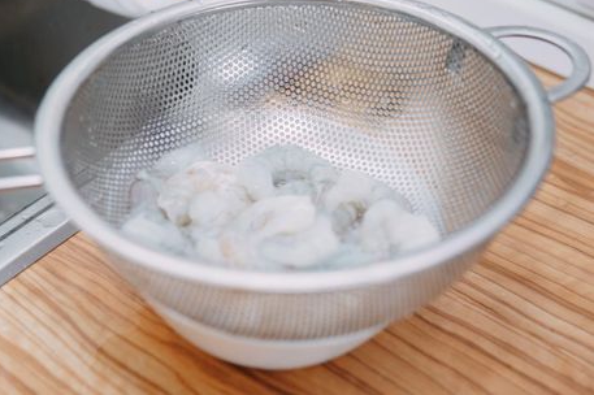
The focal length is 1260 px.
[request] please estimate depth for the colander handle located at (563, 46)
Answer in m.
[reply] The camera is 0.560 meters from the colander handle located at (563, 46).
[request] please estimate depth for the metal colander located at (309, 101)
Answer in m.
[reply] The camera is 0.639 meters from the metal colander located at (309, 101).
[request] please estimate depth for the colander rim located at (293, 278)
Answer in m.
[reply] The camera is 0.457 meters from the colander rim located at (293, 278).
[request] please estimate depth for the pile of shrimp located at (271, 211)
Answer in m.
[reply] The camera is 0.542 meters from the pile of shrimp located at (271, 211).
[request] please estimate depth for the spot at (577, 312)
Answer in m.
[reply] The camera is 0.583 meters from the spot at (577, 312).
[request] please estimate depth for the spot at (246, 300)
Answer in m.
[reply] The camera is 0.471 meters from the spot at (246, 300).
